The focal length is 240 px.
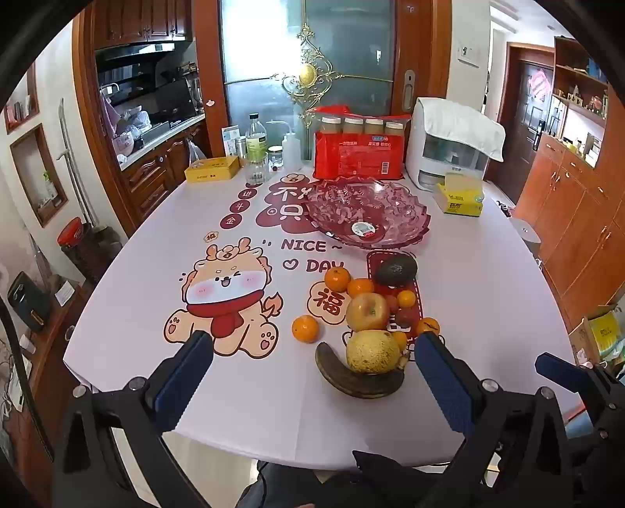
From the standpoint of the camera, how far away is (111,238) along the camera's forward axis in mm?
1179

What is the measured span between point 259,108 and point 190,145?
1.316 meters

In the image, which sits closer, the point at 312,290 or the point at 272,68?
the point at 312,290

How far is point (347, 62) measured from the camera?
0.575 meters

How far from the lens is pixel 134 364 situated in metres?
0.304

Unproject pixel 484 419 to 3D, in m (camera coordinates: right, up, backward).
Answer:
(0.054, -0.048, -0.048)

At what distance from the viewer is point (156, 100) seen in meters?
1.599

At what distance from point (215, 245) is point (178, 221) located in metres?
0.182

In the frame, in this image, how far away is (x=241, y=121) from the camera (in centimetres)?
76.0

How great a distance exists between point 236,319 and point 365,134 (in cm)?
58.8

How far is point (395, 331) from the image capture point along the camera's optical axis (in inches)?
13.17

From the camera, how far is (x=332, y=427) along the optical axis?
0.857ft

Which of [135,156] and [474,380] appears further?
[135,156]

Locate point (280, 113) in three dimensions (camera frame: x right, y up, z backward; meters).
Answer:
(-0.109, 0.543, -0.736)

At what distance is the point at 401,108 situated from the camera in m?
0.660

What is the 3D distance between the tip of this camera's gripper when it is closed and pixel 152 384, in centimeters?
8.7

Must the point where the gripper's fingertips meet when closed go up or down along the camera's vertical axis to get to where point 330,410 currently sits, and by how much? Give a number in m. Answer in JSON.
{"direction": "down", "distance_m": 0.159}

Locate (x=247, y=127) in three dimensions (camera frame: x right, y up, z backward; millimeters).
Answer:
(-239, 518, -776)

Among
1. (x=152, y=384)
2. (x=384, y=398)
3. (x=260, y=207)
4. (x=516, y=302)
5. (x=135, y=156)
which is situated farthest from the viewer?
(x=135, y=156)

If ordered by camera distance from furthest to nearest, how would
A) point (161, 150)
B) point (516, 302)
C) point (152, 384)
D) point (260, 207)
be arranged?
point (161, 150) → point (260, 207) → point (516, 302) → point (152, 384)

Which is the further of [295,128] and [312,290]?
[295,128]

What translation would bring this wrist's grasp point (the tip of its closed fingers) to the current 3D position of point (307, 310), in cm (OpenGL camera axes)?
(-0.6, -4.0, -26.1)

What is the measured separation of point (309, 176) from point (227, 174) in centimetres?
27.4

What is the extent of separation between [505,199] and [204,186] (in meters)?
3.241

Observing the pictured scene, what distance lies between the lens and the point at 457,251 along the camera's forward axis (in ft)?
1.603

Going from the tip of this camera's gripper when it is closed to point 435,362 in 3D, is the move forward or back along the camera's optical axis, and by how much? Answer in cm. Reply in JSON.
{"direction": "back", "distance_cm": 4.5}

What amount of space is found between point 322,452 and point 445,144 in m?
0.773
